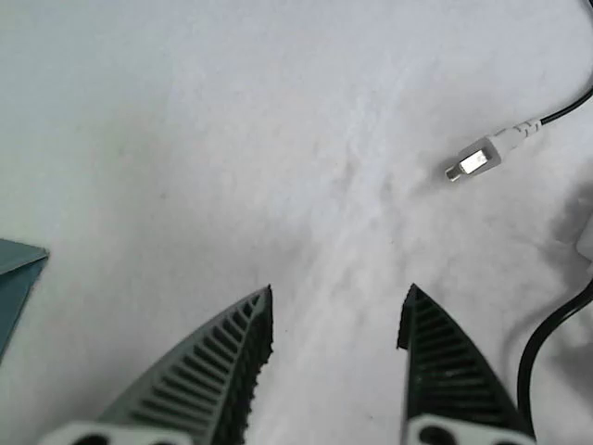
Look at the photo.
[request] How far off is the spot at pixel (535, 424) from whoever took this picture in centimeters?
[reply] approx. 15.0 centimetres
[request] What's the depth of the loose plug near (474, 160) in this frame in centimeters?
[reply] approx. 16.5 centimetres
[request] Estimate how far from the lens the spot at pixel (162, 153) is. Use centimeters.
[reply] approx. 18.7 centimetres
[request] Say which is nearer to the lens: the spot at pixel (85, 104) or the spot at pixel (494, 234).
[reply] the spot at pixel (494, 234)
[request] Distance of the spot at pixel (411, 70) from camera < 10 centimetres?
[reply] no
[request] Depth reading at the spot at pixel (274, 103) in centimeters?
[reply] approx. 19.2 centimetres
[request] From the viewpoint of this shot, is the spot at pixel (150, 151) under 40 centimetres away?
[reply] yes
